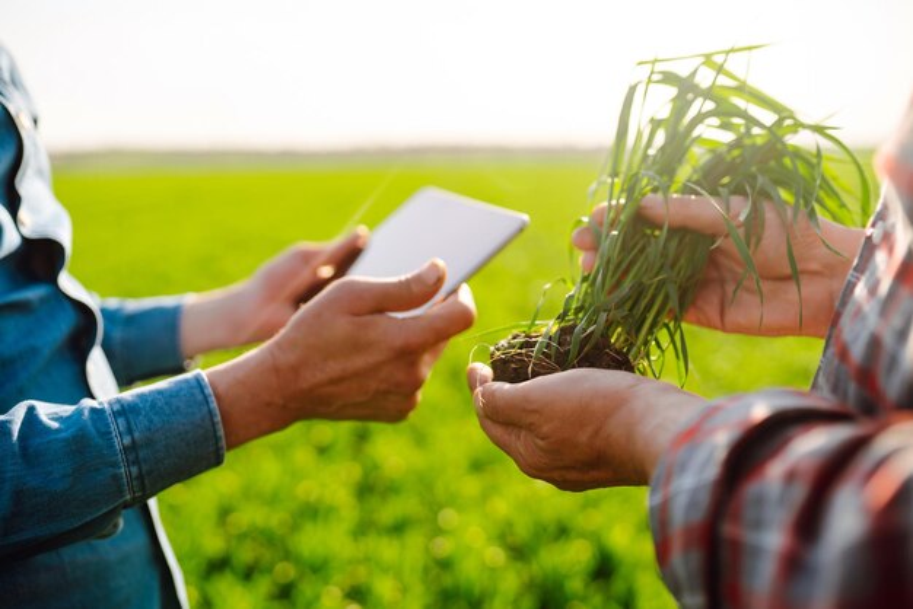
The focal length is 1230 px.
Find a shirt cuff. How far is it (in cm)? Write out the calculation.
Pixel: (166, 433)
Edge pixels: (130, 499), (203, 375)
Apparent size = sqrt((203 - 130)^2 + (499 - 375)^2) = 144 px
Physical size ≈ 9.3 cm
Distance = focal length * physical size / apparent size = 1230 * 9.3 / 144 = 79.4 cm
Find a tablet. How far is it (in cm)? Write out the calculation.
Pixel: (438, 238)
Edge pixels: (349, 270), (528, 217)
Apparent size = sqrt((528 - 349)^2 + (270 - 217)^2) = 187 px
Physical size ≈ 15.5 cm
Distance = focal length * physical size / apparent size = 1230 * 15.5 / 187 = 102.0 cm
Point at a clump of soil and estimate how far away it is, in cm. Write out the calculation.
Pixel: (552, 360)
Edge pixels: (492, 359), (626, 356)
Apparent size = sqrt((626 - 492)^2 + (359 - 356)^2) = 134 px
Physical size ≈ 9.2 cm
Distance = focal length * physical size / apparent size = 1230 * 9.2 / 134 = 84.4 cm
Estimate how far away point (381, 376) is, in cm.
91.9
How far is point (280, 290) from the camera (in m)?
1.116
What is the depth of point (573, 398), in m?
0.727
